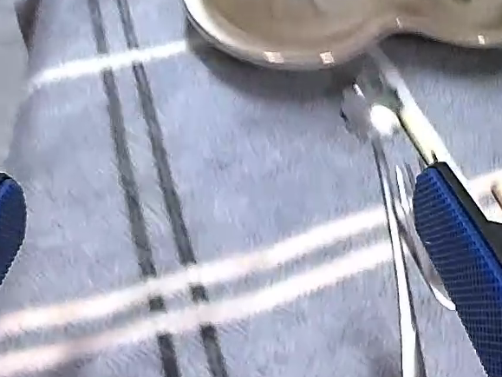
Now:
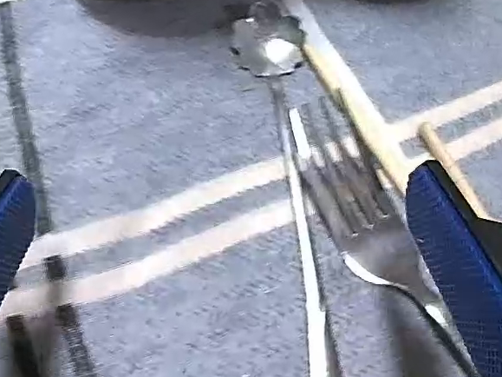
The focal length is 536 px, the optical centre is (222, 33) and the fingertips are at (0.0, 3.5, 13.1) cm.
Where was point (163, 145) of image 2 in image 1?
[286, 194]
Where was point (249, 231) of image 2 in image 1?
[357, 266]
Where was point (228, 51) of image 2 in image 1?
[338, 116]
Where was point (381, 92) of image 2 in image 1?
[462, 154]
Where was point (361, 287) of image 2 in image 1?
[445, 313]
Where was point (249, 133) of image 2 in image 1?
[356, 185]
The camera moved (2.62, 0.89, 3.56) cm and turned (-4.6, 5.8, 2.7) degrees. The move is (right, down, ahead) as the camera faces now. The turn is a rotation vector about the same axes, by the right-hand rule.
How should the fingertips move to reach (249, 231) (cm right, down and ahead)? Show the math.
Match in image 1: (357, 266)
Lens distortion: too large to triangulate
Depth by eye ≈ 15.2 cm
Right of the camera ≈ 0.8 cm
Down from the camera ≈ 5.9 cm
Offset = (right, down, depth) - fingertips = (0.8, 5.9, 15.2) - (0.0, 3.5, 13.1) = (0.8, 2.4, 2.1) cm
If I closed now, would that point be between the fingertips? no
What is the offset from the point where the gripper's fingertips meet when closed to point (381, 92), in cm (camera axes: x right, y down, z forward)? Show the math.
Match in image 1: (462, 154)
Lens distortion: too large to triangulate
Depth by eye ≈ 19.2 cm
Right of the camera ≈ 5.9 cm
Down from the camera ≈ 2.2 cm
Offset = (right, down, depth) - fingertips = (5.9, 2.2, 19.2) - (0.0, 3.5, 13.1) = (5.9, -1.3, 6.1) cm
If I closed now, would that point be between the fingertips? no
